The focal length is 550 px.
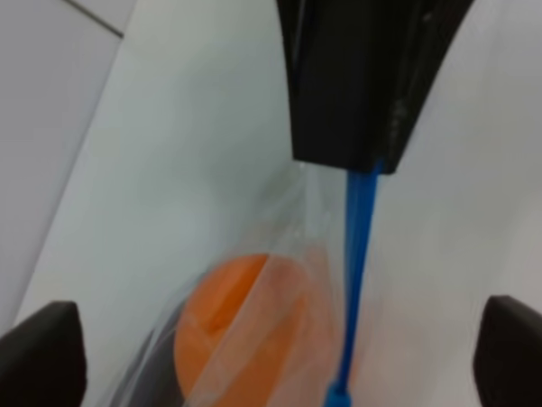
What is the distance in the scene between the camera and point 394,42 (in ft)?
0.36

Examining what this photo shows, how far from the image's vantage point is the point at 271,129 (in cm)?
35.4

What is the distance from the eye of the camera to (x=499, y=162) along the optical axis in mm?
256

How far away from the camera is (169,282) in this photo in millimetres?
372

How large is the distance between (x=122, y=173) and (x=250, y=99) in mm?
140

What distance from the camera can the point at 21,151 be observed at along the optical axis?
0.43m

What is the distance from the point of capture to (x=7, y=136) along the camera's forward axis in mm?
420

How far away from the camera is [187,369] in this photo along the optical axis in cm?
22.6

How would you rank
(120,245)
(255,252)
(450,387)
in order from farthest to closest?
(120,245)
(255,252)
(450,387)

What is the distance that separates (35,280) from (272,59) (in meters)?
0.29

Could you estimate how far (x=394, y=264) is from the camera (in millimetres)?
272

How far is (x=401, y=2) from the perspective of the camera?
0.353 feet

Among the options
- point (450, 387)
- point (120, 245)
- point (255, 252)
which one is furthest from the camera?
point (120, 245)

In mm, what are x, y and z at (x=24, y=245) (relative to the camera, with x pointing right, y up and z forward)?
(-201, -34, 448)

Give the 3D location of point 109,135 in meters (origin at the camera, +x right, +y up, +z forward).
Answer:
(-0.143, 0.060, 0.483)

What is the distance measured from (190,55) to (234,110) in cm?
8.8

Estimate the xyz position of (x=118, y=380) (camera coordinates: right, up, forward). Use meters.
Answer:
(-0.103, -0.119, 0.372)

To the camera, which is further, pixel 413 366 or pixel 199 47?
pixel 199 47

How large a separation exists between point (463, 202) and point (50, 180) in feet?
1.10

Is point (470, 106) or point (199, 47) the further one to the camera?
point (199, 47)

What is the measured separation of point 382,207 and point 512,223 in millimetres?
64

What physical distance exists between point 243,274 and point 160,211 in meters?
0.18
